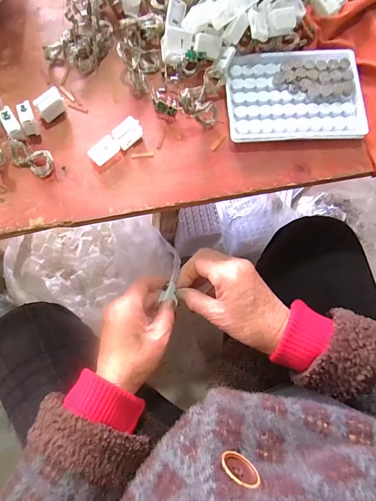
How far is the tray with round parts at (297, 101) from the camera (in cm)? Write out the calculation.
Edge pixels: (226, 98), (362, 93)
Real size ≈ 13.6 cm
Apparent size = √((362 − 226)² + (98 − 93)²) = 136 px
Focal length ≈ 320 px
Depth = focal length × real size / apparent size = 320 × 13.6 / 136 = 32.0 cm
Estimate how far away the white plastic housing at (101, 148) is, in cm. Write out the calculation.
Edge pixels: (91, 161), (116, 140)
Real size ≈ 3.1 cm
Apparent size = √((116 − 91)² + (161 − 140)²) = 33 px
Depth = focal length × real size / apparent size = 320 × 3.1 / 33 = 30.1 cm
